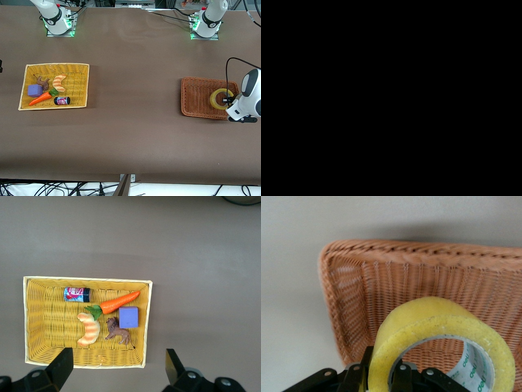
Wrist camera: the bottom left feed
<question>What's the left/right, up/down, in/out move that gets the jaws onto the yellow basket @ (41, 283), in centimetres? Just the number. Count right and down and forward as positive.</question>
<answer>-27.4, -5.5, +34.9</answer>
